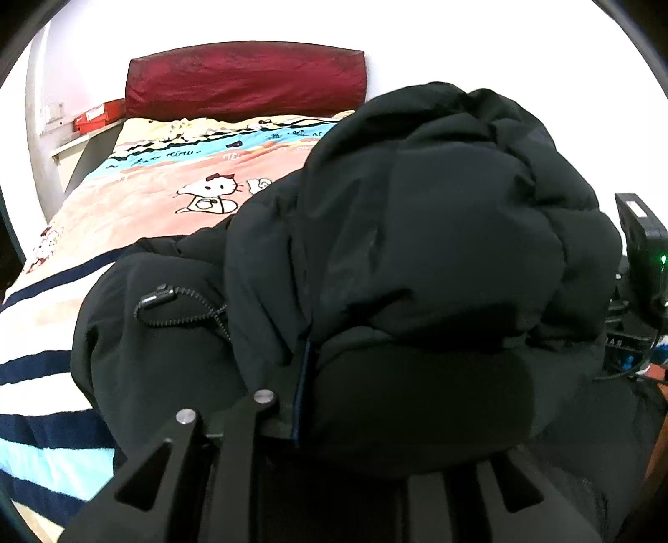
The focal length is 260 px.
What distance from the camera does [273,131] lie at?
3.186 ft

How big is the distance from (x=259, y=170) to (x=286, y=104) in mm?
959

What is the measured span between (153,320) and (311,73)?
63.52 inches

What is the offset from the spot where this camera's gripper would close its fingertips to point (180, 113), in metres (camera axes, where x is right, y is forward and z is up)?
(-0.802, 0.849, 0.934)

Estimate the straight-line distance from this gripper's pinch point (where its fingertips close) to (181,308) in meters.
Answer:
0.089

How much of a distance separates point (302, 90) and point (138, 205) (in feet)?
4.162

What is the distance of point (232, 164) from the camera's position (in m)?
0.633

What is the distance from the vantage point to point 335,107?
1.344 meters

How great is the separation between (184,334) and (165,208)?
375 mm

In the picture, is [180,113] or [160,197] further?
[180,113]

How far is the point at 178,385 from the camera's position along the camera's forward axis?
0.105 metres

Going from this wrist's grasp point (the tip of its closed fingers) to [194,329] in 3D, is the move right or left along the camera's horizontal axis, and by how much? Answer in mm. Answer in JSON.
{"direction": "left", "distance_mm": 76}

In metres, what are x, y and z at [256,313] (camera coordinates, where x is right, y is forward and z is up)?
(-0.033, 0.110, -0.014)

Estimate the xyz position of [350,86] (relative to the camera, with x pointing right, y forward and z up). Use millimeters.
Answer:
(127, 1290, 1241)

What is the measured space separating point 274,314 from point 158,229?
34.5 cm

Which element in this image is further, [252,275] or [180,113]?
[180,113]

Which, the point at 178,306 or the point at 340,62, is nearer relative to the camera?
the point at 178,306

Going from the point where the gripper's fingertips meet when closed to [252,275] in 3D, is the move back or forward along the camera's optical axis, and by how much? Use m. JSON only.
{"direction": "back", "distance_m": 0.020}

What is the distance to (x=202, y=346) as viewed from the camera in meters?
0.124

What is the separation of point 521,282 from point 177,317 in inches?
6.42

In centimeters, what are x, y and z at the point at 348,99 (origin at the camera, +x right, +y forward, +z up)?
(11.9, 134.6, 116.7)

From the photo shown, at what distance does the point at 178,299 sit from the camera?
13.4 cm

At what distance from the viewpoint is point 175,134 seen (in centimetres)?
94.1

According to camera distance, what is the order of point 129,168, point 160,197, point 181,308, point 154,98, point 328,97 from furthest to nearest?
point 328,97
point 154,98
point 129,168
point 160,197
point 181,308

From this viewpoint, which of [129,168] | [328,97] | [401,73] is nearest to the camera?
[129,168]

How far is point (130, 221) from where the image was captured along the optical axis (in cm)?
33.9

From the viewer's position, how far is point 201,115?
104.6 cm
